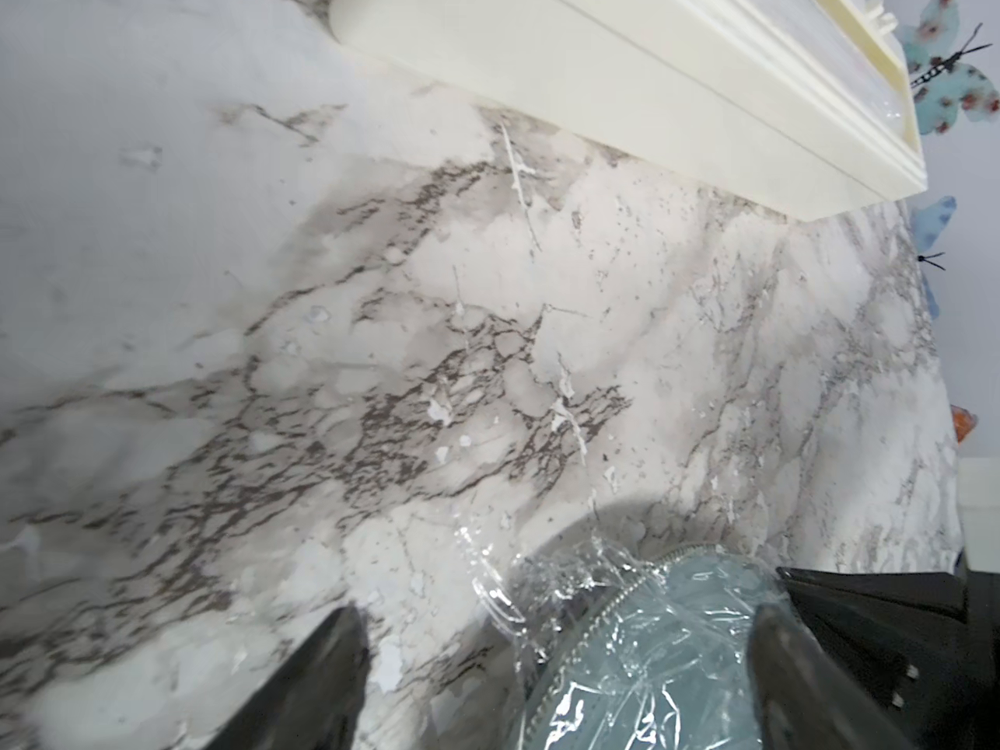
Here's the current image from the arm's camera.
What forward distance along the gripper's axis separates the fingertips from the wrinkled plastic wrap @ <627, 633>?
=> Looks like 56 mm.
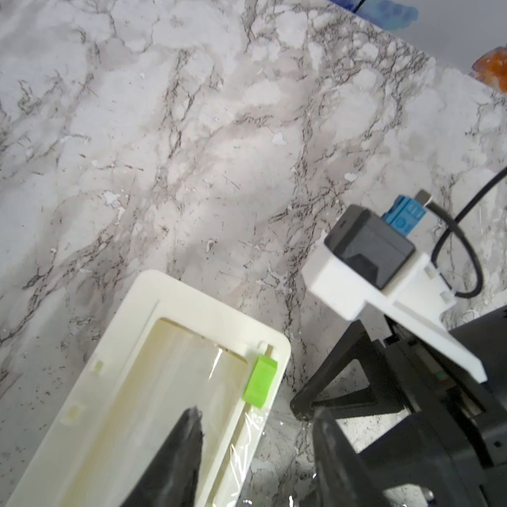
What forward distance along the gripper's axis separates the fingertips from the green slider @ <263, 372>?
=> Looks like 42 mm.
